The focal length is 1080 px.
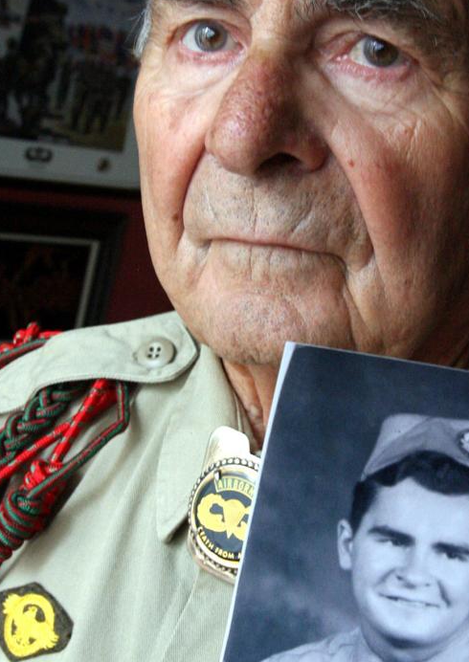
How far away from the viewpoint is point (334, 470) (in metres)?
0.50

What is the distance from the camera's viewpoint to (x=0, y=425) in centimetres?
92

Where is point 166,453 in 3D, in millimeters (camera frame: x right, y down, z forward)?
(-51, 93, 820)

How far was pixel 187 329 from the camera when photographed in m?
0.88

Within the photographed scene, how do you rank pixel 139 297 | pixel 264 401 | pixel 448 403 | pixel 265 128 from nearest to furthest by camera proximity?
pixel 448 403, pixel 265 128, pixel 264 401, pixel 139 297

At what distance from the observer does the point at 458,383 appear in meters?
0.49

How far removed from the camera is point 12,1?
248 cm

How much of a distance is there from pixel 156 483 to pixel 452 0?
16.1 inches

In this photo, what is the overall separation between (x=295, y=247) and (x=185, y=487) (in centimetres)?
21

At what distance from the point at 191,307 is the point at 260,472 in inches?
10.8

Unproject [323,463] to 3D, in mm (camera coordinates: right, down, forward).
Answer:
(42, 62, 500)

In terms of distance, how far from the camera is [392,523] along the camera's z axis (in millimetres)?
499

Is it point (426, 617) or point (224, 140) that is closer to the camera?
point (426, 617)

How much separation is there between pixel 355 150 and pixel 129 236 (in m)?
2.24

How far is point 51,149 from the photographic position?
2666mm

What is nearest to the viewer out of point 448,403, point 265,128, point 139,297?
point 448,403

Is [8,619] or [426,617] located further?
[8,619]

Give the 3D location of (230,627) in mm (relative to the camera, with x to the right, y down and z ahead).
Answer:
(-2, 141, 515)

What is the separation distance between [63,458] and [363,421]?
1.39 ft

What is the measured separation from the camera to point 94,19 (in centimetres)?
265

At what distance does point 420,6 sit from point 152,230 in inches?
9.7

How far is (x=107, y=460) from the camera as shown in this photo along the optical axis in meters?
0.87

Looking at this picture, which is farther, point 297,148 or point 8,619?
point 8,619
